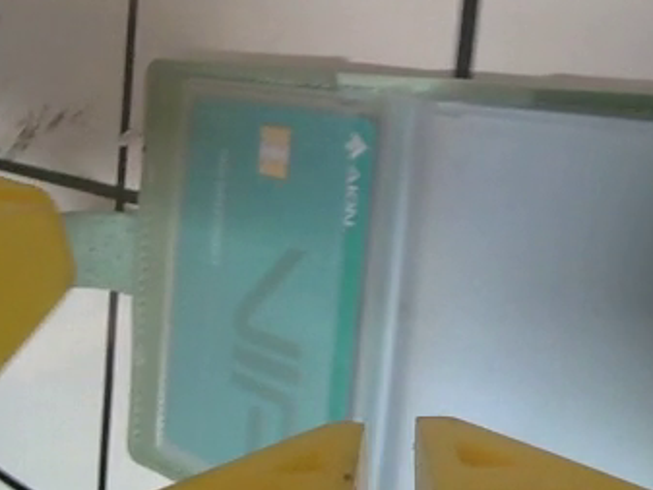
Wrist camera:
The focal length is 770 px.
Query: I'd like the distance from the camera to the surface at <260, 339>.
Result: approx. 177 mm
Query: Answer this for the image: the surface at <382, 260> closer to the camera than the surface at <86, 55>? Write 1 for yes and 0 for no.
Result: 1
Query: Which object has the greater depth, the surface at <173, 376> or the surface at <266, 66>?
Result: the surface at <173, 376>
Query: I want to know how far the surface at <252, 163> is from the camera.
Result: approx. 174 mm
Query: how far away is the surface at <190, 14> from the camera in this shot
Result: approx. 186 mm
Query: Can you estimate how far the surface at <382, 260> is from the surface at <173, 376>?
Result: approx. 73 mm
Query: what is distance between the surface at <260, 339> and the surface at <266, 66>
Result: approx. 62 mm
